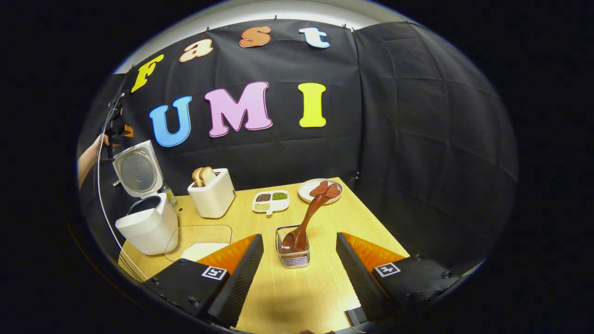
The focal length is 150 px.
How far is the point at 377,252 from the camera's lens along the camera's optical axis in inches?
3.52

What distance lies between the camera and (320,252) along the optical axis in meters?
0.355

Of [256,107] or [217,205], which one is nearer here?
[217,205]

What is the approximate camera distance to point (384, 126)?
776mm

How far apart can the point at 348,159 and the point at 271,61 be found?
885 millimetres

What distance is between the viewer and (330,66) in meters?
0.733

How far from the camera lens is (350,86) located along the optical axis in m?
0.805

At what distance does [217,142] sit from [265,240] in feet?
2.101

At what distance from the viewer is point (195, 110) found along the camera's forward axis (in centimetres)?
64.0

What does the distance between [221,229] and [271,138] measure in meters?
0.609

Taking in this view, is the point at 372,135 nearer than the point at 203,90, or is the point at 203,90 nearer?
the point at 203,90

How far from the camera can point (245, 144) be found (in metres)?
0.790

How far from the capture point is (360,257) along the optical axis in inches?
3.47

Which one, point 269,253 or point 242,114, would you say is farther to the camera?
point 242,114

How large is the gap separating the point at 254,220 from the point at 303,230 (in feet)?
0.887

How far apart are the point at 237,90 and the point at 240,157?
0.438 meters

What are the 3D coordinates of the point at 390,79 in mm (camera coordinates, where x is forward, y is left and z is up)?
(616, -576, 643)

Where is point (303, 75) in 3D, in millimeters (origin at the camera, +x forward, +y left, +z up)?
(724, -36, 641)

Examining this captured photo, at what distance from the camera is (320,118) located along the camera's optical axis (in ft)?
2.755

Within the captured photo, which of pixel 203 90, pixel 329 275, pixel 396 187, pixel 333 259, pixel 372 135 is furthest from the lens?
pixel 372 135

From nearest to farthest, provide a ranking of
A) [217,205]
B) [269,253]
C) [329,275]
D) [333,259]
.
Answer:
[329,275], [333,259], [269,253], [217,205]

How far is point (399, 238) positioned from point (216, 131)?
4.458ft

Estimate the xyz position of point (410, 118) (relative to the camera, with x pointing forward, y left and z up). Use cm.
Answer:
(60.1, -62.7, 32.5)
